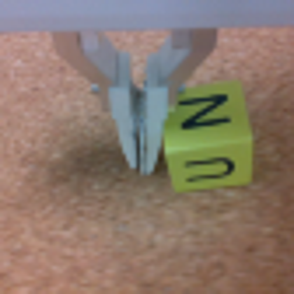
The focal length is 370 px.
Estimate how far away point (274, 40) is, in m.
0.223
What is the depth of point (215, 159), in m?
0.153
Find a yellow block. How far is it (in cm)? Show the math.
Location: (208, 134)
Opposite edges: (167, 141), (250, 131)
Size in pixels = sqrt((250 - 167)^2 + (141 - 131)^2) = 84 px
Physical size: about 3.3 cm
Distance = focal length * physical size / size in pixels = 370 * 3.3 / 84 = 14.5 cm
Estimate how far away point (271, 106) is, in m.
0.194
